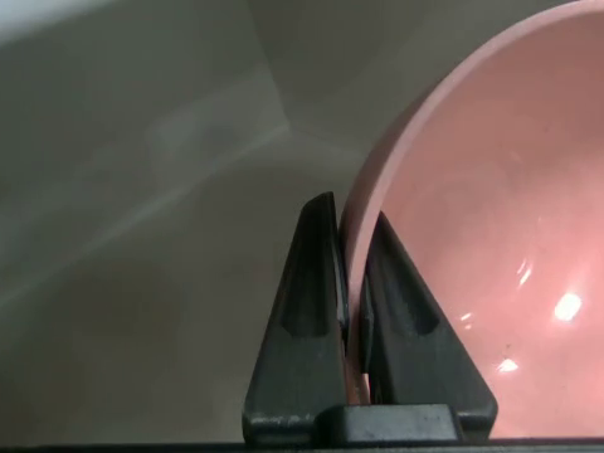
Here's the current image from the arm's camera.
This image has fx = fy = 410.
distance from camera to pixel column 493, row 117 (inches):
5.2
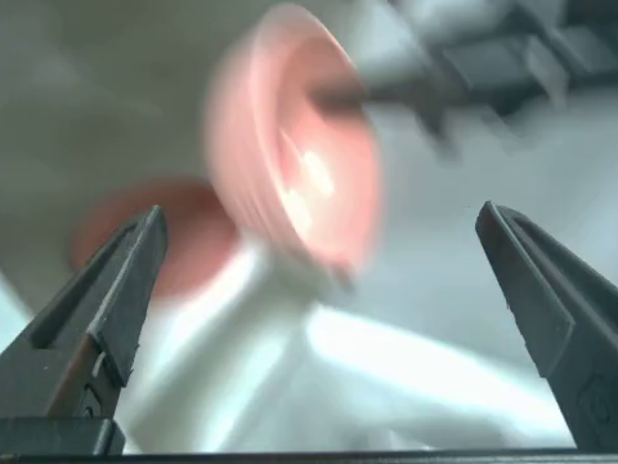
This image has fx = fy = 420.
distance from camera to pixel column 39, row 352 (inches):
2.9
